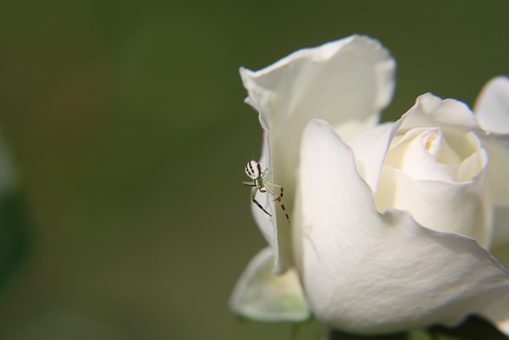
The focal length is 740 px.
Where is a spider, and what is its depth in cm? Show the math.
Position in the image: (263, 185)
Edge pixels: (248, 162), (290, 224)
Size in the image = √((290 − 248)² + (224 − 162)²) = 75 px
Actual size ≈ 1.5 cm
Depth = focal length × actual size / size in the image = 740 × 1.5 / 75 = 14.8 cm
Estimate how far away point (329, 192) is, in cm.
13.5
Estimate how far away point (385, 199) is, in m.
0.134
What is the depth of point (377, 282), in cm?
13.6
